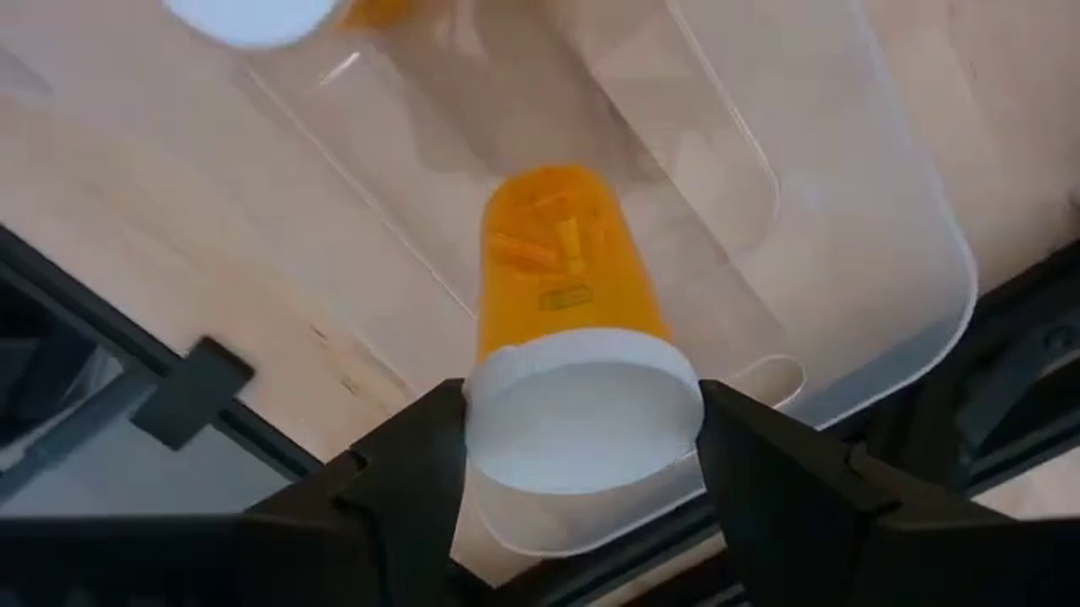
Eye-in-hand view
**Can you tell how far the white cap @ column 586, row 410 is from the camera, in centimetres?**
Around 9.8 centimetres.

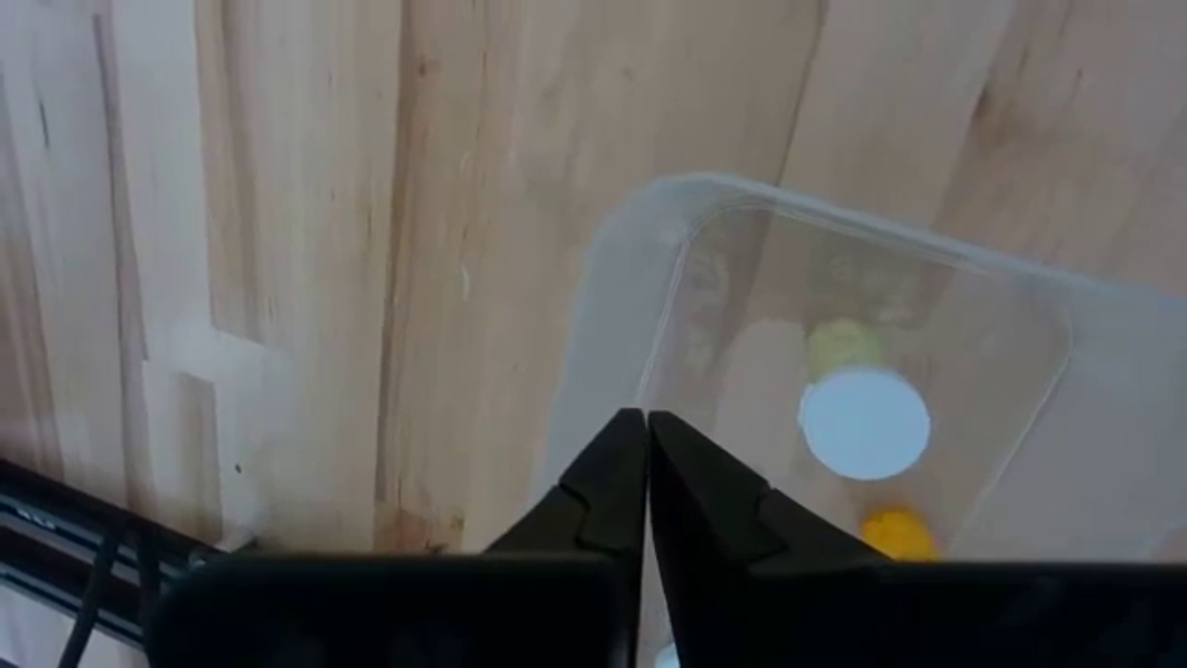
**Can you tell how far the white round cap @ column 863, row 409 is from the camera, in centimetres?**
Around 13.9 centimetres.

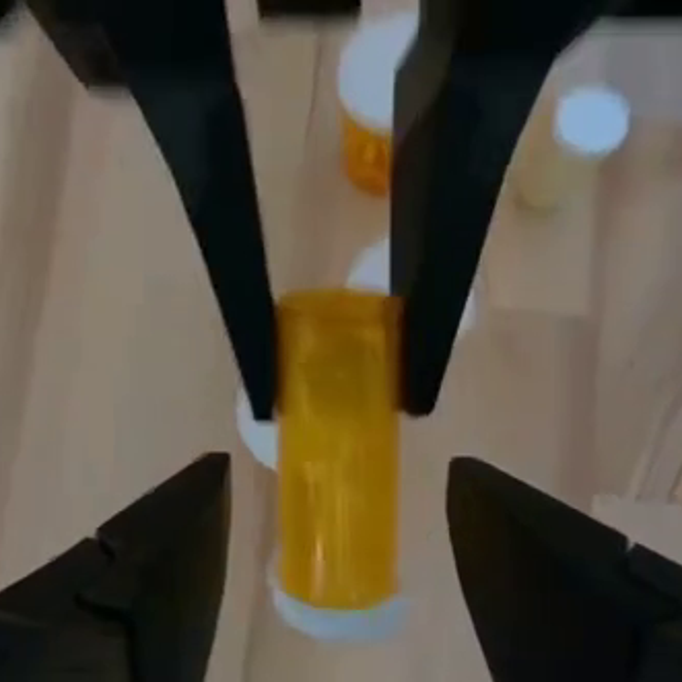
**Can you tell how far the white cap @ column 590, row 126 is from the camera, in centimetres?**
Around 24.7 centimetres.

